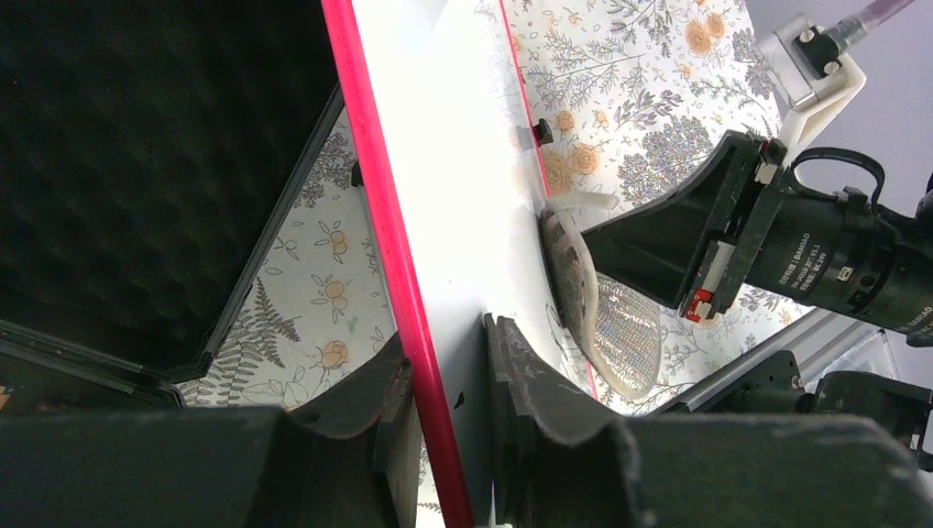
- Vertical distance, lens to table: 33 centimeters
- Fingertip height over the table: 19 centimeters
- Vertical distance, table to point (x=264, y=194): 11 centimeters
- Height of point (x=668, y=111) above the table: 0 centimeters
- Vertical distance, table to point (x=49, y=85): 11 centimeters
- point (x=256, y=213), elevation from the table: 10 centimeters
